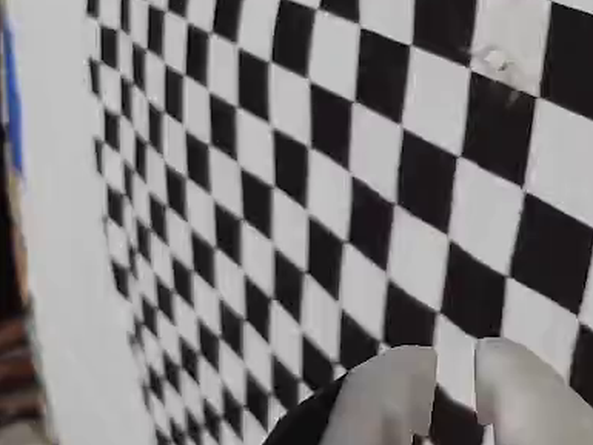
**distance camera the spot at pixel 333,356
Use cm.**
25.0 cm

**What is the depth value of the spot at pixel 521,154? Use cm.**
16.8 cm

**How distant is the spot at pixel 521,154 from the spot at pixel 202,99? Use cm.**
14.8 cm

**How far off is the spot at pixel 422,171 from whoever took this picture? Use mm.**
196 mm

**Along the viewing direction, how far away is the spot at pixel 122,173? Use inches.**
15.3 in

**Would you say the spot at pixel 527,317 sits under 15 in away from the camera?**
yes

